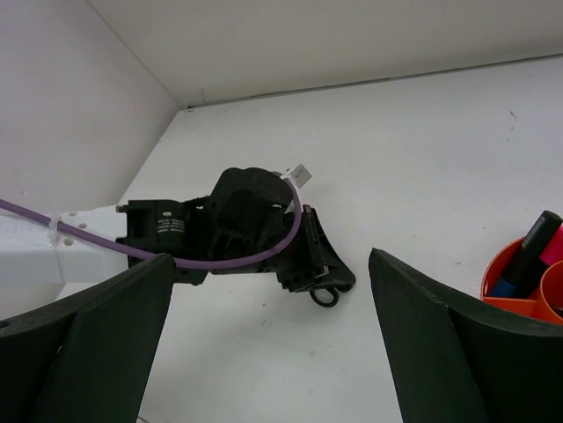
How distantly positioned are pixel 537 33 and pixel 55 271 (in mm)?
730

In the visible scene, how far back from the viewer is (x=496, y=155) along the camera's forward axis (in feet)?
1.640

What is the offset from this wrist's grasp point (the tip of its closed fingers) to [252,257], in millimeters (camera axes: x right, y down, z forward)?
(-25, 24, 196)

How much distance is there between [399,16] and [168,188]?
1.936ft

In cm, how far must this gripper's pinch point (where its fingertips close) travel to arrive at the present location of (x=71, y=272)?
23.8

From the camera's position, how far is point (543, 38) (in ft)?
1.795

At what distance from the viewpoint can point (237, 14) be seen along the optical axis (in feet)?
2.318

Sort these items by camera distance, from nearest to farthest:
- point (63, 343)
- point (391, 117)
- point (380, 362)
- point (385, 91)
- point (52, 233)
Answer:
point (63, 343) < point (52, 233) < point (380, 362) < point (391, 117) < point (385, 91)

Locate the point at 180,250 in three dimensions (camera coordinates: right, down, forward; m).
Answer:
(-0.096, 0.034, 0.325)

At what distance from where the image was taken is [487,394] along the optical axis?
0.210 feet

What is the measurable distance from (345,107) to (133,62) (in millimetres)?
600

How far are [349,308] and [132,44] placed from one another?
0.851 m

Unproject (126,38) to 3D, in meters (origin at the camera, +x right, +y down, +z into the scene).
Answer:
(-0.400, -0.447, 0.877)

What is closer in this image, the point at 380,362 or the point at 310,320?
the point at 380,362

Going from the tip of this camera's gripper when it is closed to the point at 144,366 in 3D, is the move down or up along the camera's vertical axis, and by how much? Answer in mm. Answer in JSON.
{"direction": "down", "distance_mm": 33}

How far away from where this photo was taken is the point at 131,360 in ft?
0.352

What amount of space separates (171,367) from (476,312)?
55.1 centimetres

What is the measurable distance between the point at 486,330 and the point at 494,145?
536 millimetres

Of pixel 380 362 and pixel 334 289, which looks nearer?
pixel 380 362

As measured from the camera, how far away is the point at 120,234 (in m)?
0.307

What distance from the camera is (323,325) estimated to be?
472 millimetres

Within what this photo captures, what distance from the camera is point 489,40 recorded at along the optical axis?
0.577 meters

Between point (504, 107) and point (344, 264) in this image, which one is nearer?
point (344, 264)

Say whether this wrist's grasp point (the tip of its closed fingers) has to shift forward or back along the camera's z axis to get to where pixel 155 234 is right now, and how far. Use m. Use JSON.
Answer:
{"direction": "forward", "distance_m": 0.168}

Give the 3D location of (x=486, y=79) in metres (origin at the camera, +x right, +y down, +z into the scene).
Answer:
(0.346, -0.228, 0.584)

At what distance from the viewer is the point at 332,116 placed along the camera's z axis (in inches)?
27.61

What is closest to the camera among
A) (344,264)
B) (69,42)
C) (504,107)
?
(344,264)
